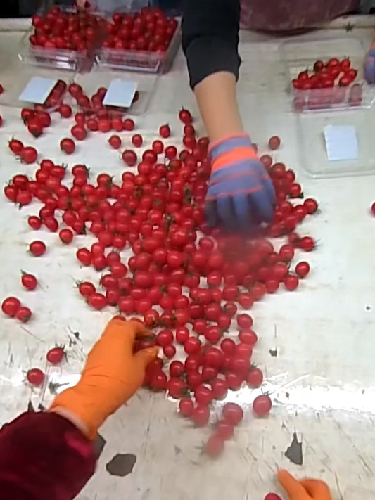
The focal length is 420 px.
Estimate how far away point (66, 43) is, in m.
0.905
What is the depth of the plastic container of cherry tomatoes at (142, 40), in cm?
92.0
